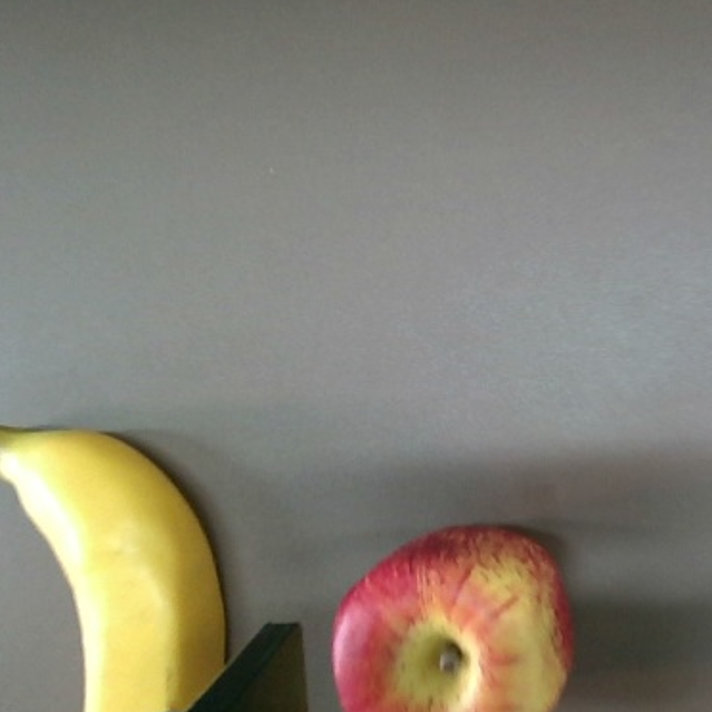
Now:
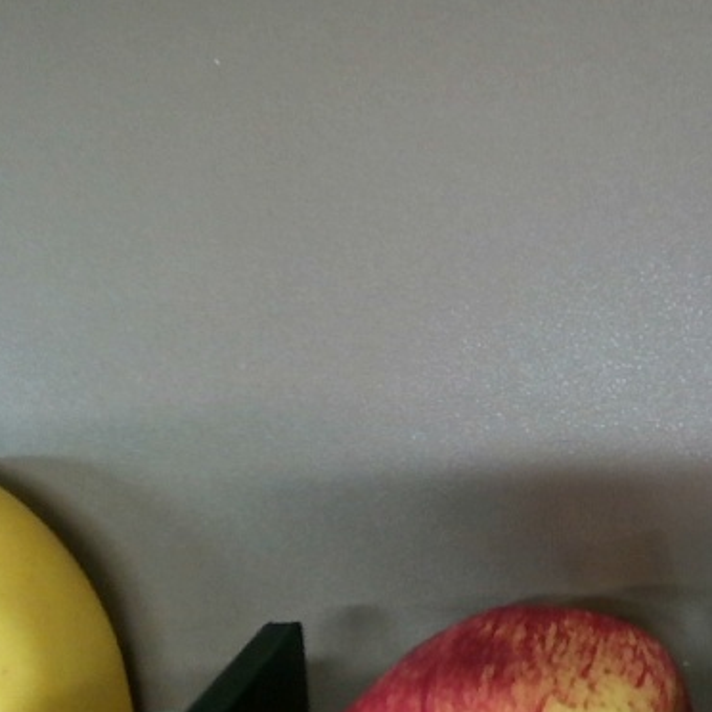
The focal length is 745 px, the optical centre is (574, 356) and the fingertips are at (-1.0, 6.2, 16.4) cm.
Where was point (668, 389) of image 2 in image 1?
[560, 397]
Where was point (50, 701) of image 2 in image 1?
[185, 575]
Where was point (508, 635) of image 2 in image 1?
[456, 538]
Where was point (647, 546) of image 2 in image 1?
[544, 493]
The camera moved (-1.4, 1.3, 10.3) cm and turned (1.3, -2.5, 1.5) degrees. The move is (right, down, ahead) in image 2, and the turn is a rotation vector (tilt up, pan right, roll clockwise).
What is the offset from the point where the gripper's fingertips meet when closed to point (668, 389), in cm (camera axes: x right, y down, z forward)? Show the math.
In image 1: (560, 397)
Lens distortion: small
Without the rotation = (560, 397) rotated by (-1.3, 2.5, -1.5) degrees = (594, 414)
Parallax in x = 594 - 668 = -74 px
Pixels from centre = 594 - 574 = 20 px
Depth = (focal length * move right - pixels from centre * move ahead) / parallax = (745 * (-1.4) - 20 * 10.3) / (-74) = (-1043 - 206) / (-74) = -1249 / (-74) = 16.9 cm
Right of the camera = (x - centre x) * depth / focal length = (668 - 574) * 16.9 / 745 = 2.1 cm
Down from the camera = (y - centre y) * depth / focal length = (389 - 356) * 16.9 / 745 = 0.7 cm
From the fingertips = (right, down, depth) - fingertips = (2.1, 0.7, 16.9) - (-1.0, 6.2, 16.4) = (3.1, -5.5, 0.5) cm
If I closed now, would that point be between the fingertips? no
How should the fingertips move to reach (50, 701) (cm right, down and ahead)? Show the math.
In image 1: (185, 575)
Lens distortion: small
Without the rotation = (185, 575) rotated by (-1.3, 2.5, -1.5) degrees = (229, 598)
Parallax in x = 229 - 50 = 179 px
Pixels from centre = 229 - 574 = -345 px
Depth = (focal length * move right - pixels from centre * move ahead) / parallax = (745 * (-1.4) - (-345) * 10.3) / 179 = (-1043 - (-3553.5)) / 179 = 2510.5 / 179 = 14.0 cm
Right of the camera ≈ -10.0 cm
Down from the camera ≈ 6.6 cm
From the fingertips = (right, down, depth) - fingertips = (-10.0, 6.6, 14.0) - (-1.0, 6.2, 16.4) = (-9.0, 0.4, -2.4) cm
If I closed now, would that point be between the fingertips? no
